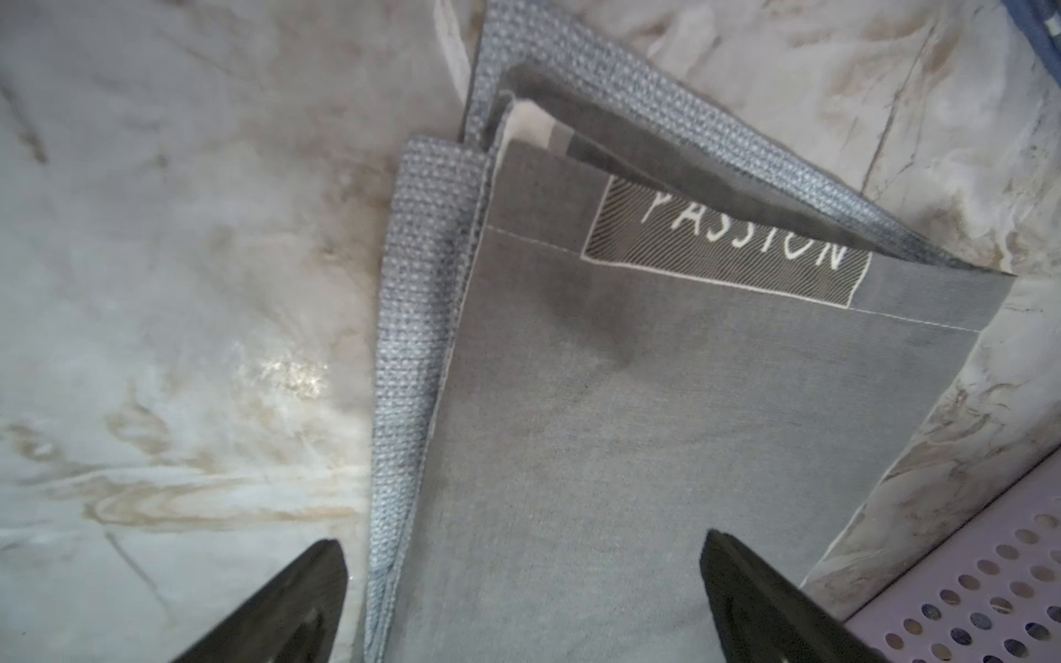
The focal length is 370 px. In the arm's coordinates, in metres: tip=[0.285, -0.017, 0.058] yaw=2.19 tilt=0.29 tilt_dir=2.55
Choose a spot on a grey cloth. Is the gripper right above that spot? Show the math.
Grey cloth: at (654, 408)
Where the gripper would land: (496, 452)
Offset right in the picture ≈ 0.057 m
Offset up in the picture ≈ 0.011 m
Picture right, in the arm's axes = (cos(yaw), sin(yaw)) = (cos(2.19), sin(2.19)) = (-0.580, 0.814)
Picture up, in the arm's axes = (-sin(yaw), cos(yaw)) = (-0.814, -0.580)
Move = offset right * picture right + offset up * picture up = 0.057 * (-0.580, 0.814) + 0.011 * (-0.814, -0.580) = (-0.042, 0.040) m
New position = tip + move = (0.285, -0.017) + (-0.042, 0.040) = (0.243, 0.023) m
Distance to move = sqrt((-0.042)^2 + 0.040^2) = 0.058 m
Lined up (within 0.02 m)? 0.058 >= 0.02, so no
